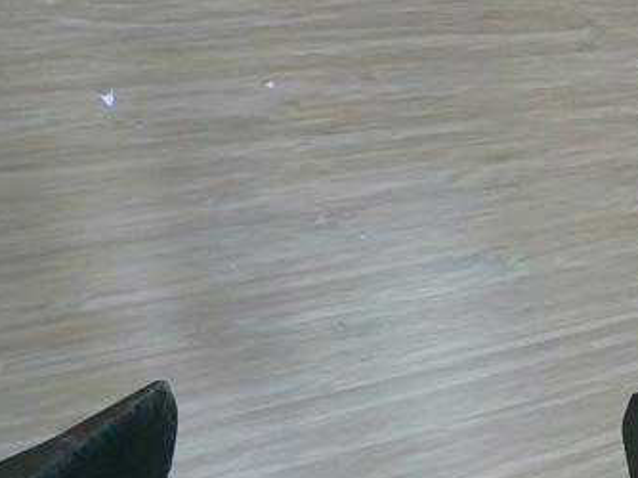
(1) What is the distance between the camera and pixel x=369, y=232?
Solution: 34.4 centimetres.
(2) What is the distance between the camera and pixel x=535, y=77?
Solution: 37.1 centimetres.
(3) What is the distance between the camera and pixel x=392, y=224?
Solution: 34.7 centimetres.
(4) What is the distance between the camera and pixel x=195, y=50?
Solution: 32.8 centimetres.
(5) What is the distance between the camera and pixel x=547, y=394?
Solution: 36.5 centimetres.
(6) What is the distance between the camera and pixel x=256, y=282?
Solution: 32.9 centimetres.
